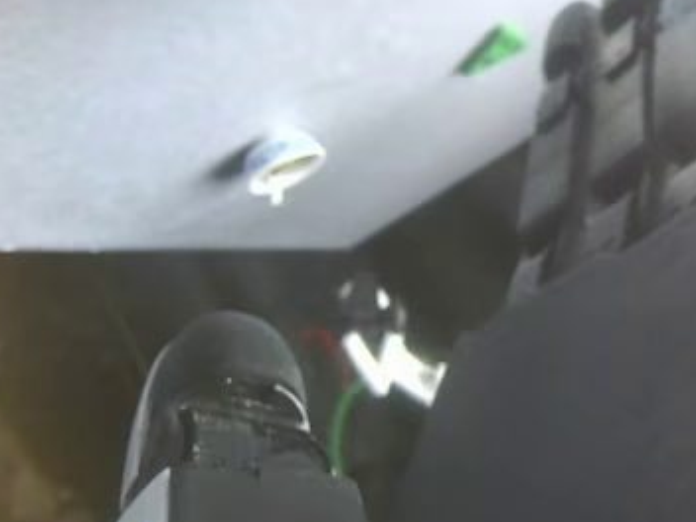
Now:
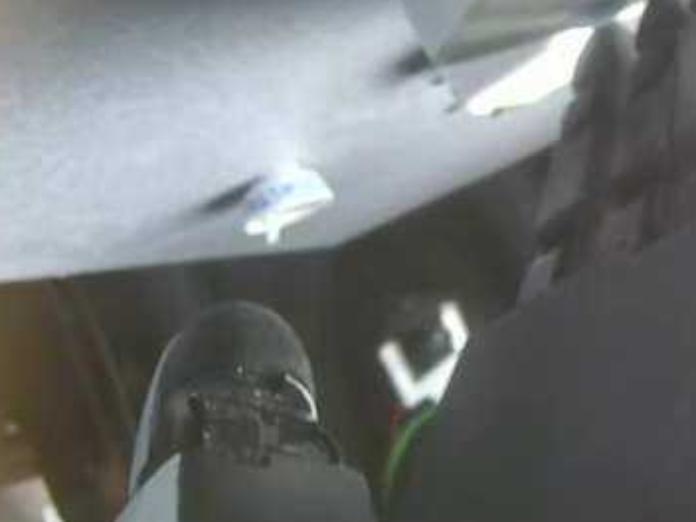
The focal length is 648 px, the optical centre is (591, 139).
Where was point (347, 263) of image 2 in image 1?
[365, 269]
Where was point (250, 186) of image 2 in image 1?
[250, 148]
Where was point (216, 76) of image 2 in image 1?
[196, 5]
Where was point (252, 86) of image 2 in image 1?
[229, 21]
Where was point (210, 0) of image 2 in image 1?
out of view
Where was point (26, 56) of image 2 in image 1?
out of view
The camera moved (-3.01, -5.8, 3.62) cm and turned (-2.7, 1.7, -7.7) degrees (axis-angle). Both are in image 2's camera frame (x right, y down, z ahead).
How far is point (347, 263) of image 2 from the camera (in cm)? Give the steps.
Match in image 1: (365, 269)
Lens distortion: small
With the camera's turn undone = (365, 269) rotated by (2.7, -1.7, 7.7) degrees = (332, 206)
Shift in y = 206 − 263 = -57 px
Pixels from centre = 206 − 139 = 67 px
Depth = (focal length × move down − pixels from centre × move ahead) / shift = (648 × (-5.8) − 67 × 3.62) / (-57) = (-3758.4 − 242.54) / (-57) = -4000.94 / (-57) = 70.2 cm
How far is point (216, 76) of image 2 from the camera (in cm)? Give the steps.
Match in image 1: (196, 5)
Lens distortion: small
With the camera's turn undone = (196, 5) rotated by (2.7, -1.7, 7.7) degrees = (188, -85)
Shift in y = -85 − 76 = -161 px
Pixels from centre = -85 − 139 = -224 px
Depth = (focal length × move down − pixels from centre × move ahead) / shift = (648 × (-5.8) − (-224) × 3.62) / (-161) = (-3758.4 − (-810.88)) / (-161) = -2947.52 / (-161) = 18.3 cm
